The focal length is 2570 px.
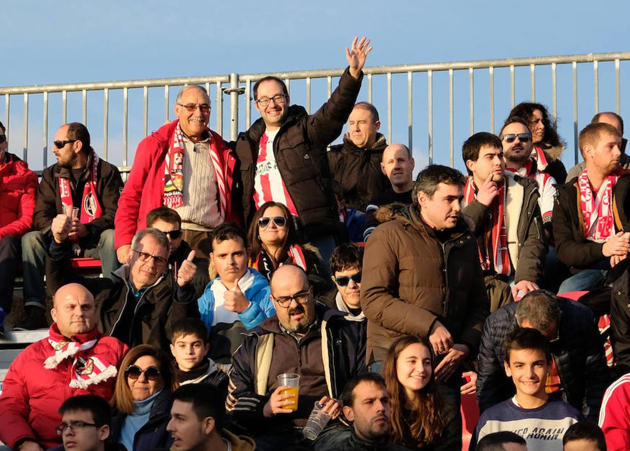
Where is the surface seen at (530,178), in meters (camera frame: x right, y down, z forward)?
(1.57, -0.34, 18.74)

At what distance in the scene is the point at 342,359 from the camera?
14765 millimetres

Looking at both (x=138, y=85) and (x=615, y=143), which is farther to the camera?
(x=138, y=85)

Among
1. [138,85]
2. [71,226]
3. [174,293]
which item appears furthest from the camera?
[138,85]

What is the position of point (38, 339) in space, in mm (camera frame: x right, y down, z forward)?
(-2108, 868, 19544)

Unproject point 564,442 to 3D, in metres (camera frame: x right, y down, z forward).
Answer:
(1.26, 1.10, 12.96)

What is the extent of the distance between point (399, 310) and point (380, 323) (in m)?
0.30

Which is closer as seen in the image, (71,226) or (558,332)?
(558,332)

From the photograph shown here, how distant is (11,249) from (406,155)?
327 centimetres

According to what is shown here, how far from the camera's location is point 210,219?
1995cm

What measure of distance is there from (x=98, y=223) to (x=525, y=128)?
3.66m

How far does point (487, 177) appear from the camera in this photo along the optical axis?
1849cm

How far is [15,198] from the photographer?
22.0 metres

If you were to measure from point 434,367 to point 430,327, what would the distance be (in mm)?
224

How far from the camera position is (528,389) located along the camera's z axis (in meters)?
13.8

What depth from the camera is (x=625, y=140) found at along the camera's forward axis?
21.0m

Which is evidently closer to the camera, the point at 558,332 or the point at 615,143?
the point at 558,332

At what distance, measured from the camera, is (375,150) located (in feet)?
71.9

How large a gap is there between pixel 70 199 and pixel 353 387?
8.23 metres

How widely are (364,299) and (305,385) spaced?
2.01 feet

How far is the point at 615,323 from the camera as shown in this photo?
1561cm

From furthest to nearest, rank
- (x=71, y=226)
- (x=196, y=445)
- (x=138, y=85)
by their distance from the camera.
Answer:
(x=138, y=85) → (x=71, y=226) → (x=196, y=445)

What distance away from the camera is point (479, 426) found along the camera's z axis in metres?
13.9
